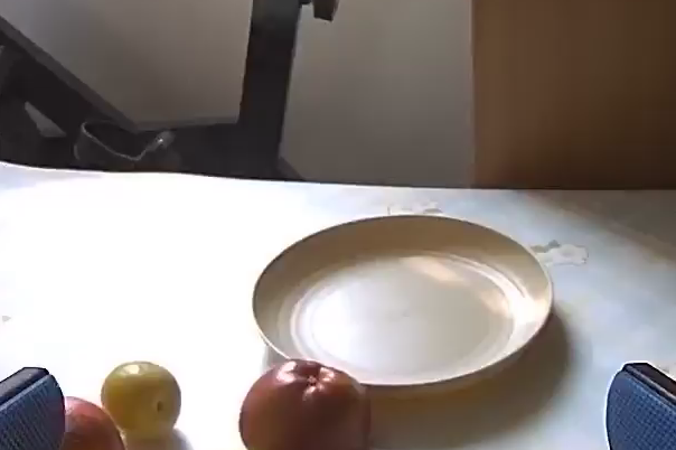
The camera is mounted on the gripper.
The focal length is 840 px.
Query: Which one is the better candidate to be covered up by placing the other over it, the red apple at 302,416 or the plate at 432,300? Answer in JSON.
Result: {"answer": "the red apple"}
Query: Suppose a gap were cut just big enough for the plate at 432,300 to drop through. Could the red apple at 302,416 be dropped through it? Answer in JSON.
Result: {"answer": "yes"}
